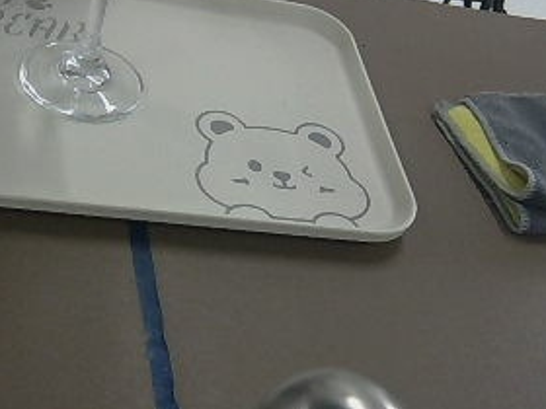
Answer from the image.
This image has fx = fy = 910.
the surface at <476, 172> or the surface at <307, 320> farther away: the surface at <476, 172>
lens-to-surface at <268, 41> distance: 611 mm
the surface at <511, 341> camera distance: 478 mm
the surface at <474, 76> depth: 665 mm
